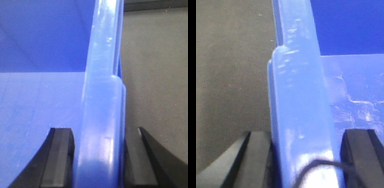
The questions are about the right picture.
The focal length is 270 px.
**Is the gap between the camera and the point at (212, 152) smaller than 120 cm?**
Yes.

